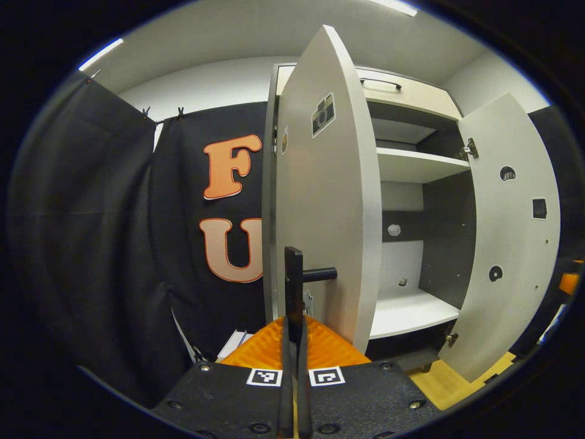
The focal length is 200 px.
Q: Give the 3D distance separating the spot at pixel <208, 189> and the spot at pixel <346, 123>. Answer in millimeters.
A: It's about 782 millimeters.
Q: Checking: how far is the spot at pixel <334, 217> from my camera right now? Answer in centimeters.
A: Around 13.4 centimeters.
